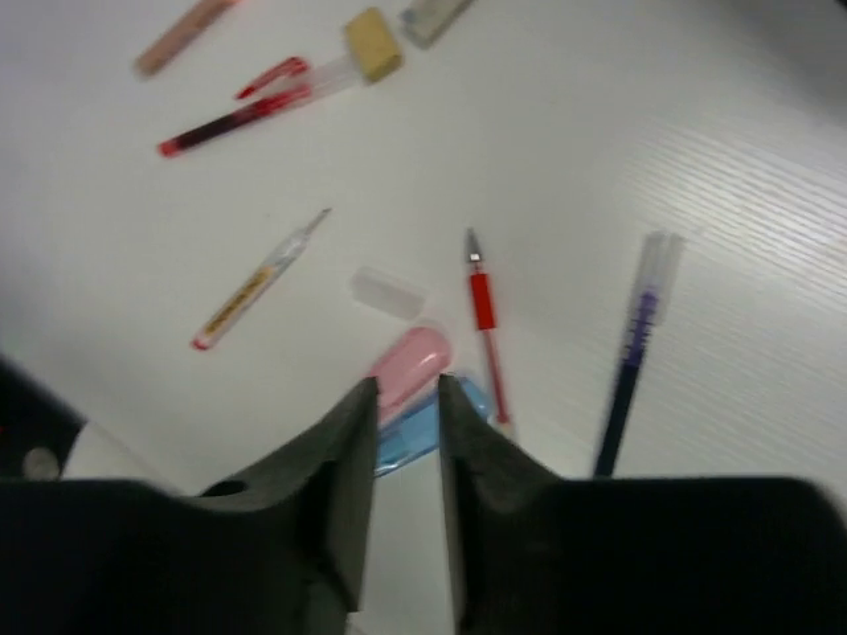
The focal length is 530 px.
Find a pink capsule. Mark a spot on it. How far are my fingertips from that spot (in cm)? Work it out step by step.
Where the fingertips would meet: pixel (407, 389), depth ≈ 14.9 cm
Pink capsule: pixel (408, 364), depth ≈ 28.3 cm
Forward = object depth − fingertip depth = 28.3 − 14.9 = 13.4 cm
Right of the fingertips ≈ -0.4 cm
Down from the fingertips ≈ 0.4 cm
Straight-line distance = √(forward² + right² + down²) = √(13.4² + (-0.4)² + 0.4²) = 13.4 cm
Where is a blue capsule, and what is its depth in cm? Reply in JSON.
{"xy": [404, 447], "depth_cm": 28.4}
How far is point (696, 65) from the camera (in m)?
0.245
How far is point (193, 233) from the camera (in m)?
0.336
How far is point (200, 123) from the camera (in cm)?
33.2
